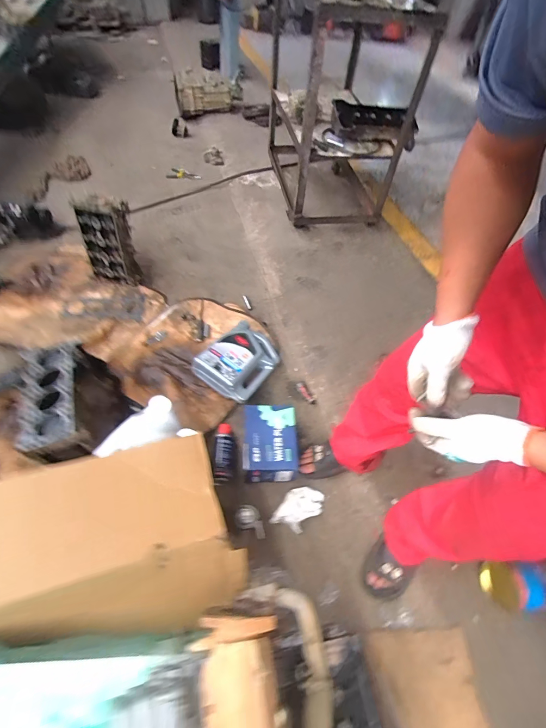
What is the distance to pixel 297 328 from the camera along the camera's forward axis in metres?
1.427

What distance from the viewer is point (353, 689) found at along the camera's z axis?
649 mm

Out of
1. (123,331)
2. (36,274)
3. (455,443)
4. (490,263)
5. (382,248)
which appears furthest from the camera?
(382,248)

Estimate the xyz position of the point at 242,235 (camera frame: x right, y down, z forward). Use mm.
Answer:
(-158, -674, 1771)

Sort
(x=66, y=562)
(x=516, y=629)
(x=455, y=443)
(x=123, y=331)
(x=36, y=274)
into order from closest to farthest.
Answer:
(x=455, y=443), (x=66, y=562), (x=516, y=629), (x=123, y=331), (x=36, y=274)

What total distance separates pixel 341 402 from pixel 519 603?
70.2 centimetres

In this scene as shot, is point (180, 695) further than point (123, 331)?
No

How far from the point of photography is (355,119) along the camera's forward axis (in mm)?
1490

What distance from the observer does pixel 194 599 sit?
745 mm

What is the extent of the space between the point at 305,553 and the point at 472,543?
0.489 m

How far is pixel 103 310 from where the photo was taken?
56.66 inches

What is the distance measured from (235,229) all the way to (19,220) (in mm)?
1069

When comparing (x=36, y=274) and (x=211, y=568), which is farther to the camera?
(x=36, y=274)

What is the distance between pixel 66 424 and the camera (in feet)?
2.893

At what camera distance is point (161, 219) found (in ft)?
6.076

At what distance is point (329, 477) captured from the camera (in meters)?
1.081

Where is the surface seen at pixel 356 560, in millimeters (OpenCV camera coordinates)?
(236, 554, 955)

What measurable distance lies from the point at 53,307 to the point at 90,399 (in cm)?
67.3

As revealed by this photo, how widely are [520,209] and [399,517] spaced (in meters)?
0.715

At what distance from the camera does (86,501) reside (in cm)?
70.7

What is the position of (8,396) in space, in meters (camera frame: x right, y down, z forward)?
(-0.891, 0.109, 1.141)

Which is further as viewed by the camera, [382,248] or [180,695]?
[382,248]

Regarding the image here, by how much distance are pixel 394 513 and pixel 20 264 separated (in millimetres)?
1810
